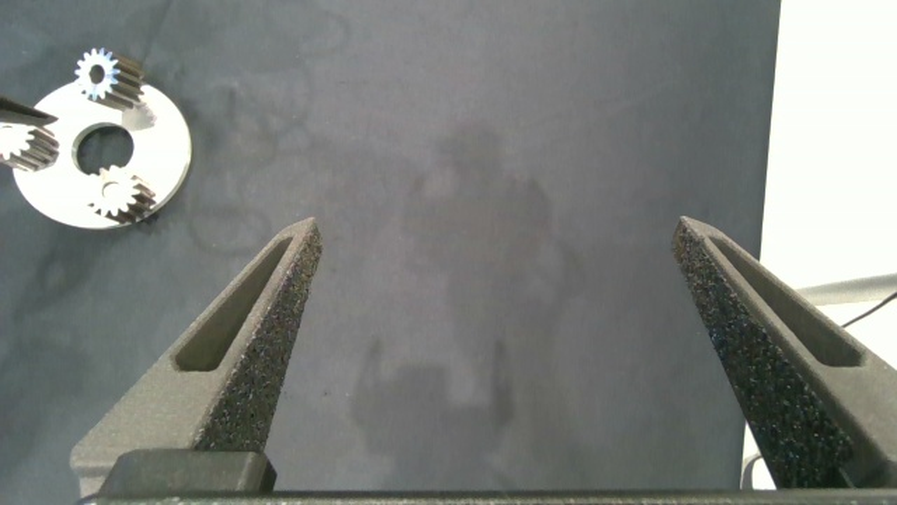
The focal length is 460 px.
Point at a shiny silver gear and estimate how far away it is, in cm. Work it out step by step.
Pixel: (30, 146)
Opposite edges: (29, 126), (29, 170)
Apparent span = 170 - 126 = 44 px
Actual span ≈ 3.5 cm
Distance from the camera = focal length * actual span / apparent span = 460 * 3.5 / 44 = 36.6 cm
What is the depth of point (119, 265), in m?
0.379
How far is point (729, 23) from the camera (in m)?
0.489
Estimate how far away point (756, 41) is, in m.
0.488
